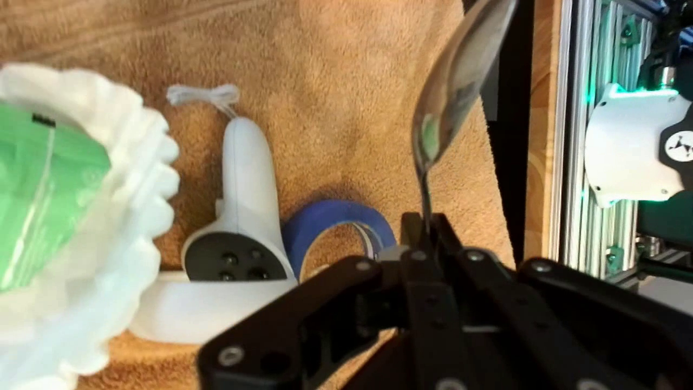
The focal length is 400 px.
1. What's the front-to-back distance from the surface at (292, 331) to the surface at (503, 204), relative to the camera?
approximately 0.549 meters
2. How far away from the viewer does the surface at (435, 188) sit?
approximately 0.389 meters
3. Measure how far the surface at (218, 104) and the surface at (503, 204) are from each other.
approximately 0.517 meters
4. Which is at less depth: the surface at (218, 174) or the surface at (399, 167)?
the surface at (218, 174)
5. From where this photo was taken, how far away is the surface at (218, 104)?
approximately 0.250 meters
